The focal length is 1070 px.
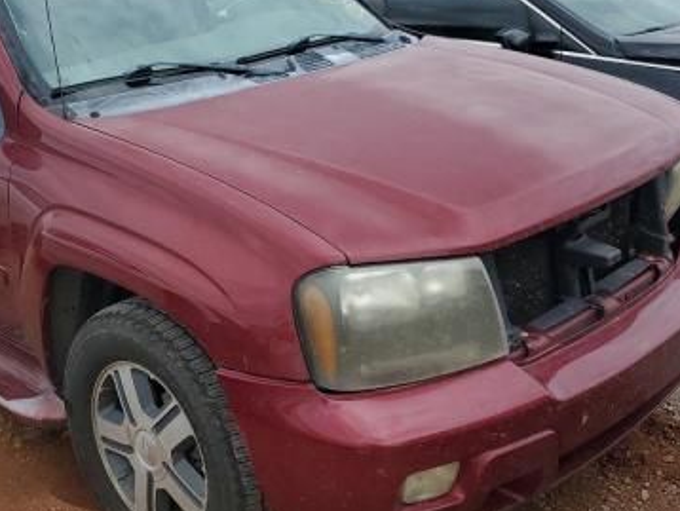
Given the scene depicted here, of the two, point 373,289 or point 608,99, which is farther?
point 608,99

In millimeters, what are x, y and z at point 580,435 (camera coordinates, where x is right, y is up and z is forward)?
(568, -428, 2634)

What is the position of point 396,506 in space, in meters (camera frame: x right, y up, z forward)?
(0.12, -0.56, 2.43)

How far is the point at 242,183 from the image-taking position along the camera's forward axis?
2.59m

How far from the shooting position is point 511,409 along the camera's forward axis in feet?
8.02

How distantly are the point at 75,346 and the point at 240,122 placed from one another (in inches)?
30.5

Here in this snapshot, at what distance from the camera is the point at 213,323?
8.22 ft

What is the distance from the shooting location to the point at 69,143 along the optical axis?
2935 millimetres

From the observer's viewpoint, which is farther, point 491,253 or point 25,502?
point 25,502

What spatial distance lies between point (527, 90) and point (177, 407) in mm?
1407

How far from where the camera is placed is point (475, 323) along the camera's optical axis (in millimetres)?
2482

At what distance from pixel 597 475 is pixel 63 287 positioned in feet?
5.73

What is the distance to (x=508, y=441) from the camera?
2.46 metres

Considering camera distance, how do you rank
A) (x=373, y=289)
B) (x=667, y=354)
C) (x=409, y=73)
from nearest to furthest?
(x=373, y=289)
(x=667, y=354)
(x=409, y=73)

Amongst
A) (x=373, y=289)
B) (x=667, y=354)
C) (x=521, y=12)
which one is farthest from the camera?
(x=521, y=12)

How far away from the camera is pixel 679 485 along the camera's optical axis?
11.1 feet

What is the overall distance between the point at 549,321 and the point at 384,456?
0.62 metres

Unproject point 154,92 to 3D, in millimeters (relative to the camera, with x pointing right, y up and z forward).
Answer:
(-558, 494, 3189)

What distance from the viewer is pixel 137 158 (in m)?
2.76

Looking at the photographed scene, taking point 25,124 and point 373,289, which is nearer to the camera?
point 373,289

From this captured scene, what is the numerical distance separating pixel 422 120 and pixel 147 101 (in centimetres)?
82

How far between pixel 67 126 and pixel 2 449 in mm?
1428

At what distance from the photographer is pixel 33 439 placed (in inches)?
152
